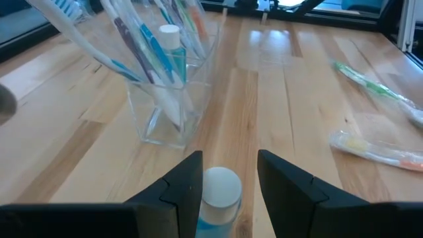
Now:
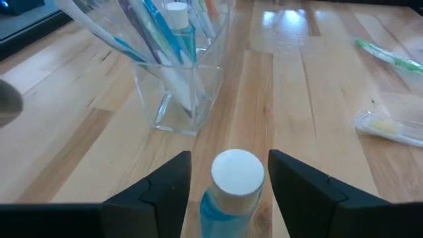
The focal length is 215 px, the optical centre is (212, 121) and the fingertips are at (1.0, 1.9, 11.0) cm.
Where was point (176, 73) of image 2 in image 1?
[168, 91]
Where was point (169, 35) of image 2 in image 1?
[162, 56]
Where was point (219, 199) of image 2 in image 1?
[204, 211]
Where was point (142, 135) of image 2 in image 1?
[132, 148]
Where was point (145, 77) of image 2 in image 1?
[136, 91]
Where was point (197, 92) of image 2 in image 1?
[186, 109]
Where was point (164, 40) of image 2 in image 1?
[157, 61]
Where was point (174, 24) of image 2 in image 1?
[166, 45]
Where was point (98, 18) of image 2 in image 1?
[98, 42]
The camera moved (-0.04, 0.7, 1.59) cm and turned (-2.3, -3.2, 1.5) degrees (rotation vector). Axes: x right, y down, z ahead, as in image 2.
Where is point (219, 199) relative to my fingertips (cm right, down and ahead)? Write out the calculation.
Match in image 1: (204, 211)
Lens distortion: small
Corrected for the turn = (204, 211) rotated by (2.3, 3.2, -1.5) degrees = (218, 201)
Shift in y = 201 - 199 = 2 px, too small to triangulate
Depth ≈ 9.1 cm
Right of the camera = (x - centre x) * depth / focal length = (219 - 212) * 9.1 / 215 = 0.3 cm
Down from the camera = (y - centre y) * depth / focal length = (199 - 121) * 9.1 / 215 = 3.3 cm
Offset = (right, down, depth) - fingertips = (0.3, 3.3, 9.1) - (1.0, 1.9, 11.0) = (-0.7, 1.4, -1.9) cm
Between the fingers? yes
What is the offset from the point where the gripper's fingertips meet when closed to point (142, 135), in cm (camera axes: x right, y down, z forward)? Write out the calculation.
Match in image 1: (132, 148)
Lens distortion: small
Corrected for the turn = (132, 148) rotated by (2.3, 3.2, -1.5) degrees = (146, 141)
Shift in y = 141 - 135 = 6 px, too small to triangulate
Depth ≈ 22.0 cm
Right of the camera = (x - centre x) * depth / focal length = (142 - 212) * 22.0 / 215 = -7.2 cm
Down from the camera = (y - centre y) * depth / focal length = (135 - 121) * 22.0 / 215 = 1.4 cm
Offset = (right, down, depth) - fingertips = (-7.2, 1.4, 22.0) - (1.0, 1.9, 11.0) = (-8.2, -0.5, 11.0) cm
Between the fingers? no
